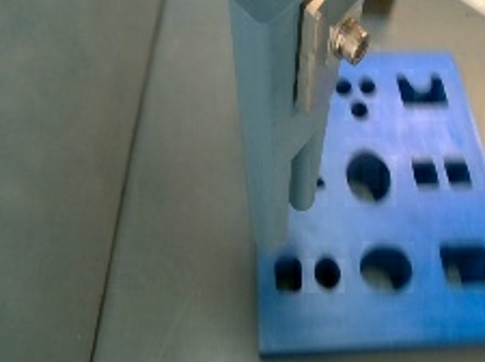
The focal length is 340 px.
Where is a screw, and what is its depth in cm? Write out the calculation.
Pixel: (352, 42)
Endpoints: (336, 33), (367, 48)
Span in pixels = √((367 − 336)² + (48 − 33)²) = 34 px
Real span ≈ 1.1 cm
Distance from the camera = focal length × real span / span in pixels = 340 × 1.1 / 34 = 11.0 cm
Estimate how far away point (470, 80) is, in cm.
43.5
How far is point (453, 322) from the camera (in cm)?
26.9
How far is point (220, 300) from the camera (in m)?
0.321
